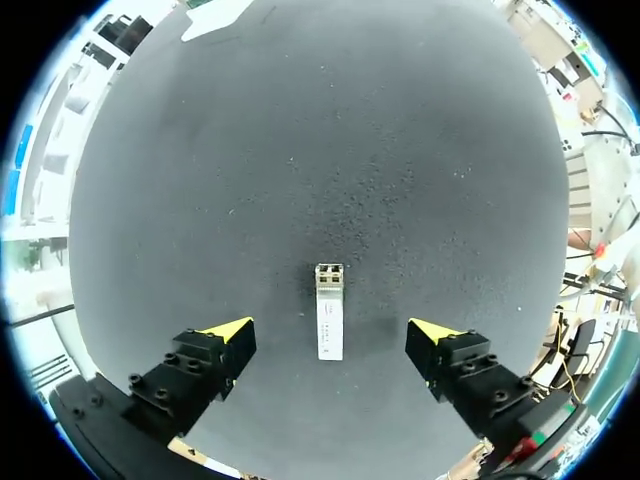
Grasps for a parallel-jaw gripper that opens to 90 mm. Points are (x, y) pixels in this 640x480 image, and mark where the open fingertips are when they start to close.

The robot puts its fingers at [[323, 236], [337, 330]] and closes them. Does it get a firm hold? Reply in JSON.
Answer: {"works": false, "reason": "finger_hits_object"}

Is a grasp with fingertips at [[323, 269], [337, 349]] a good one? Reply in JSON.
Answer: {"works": false, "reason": "too_narrow"}

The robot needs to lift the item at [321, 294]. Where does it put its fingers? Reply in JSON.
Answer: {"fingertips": [[299, 314], [363, 314]]}

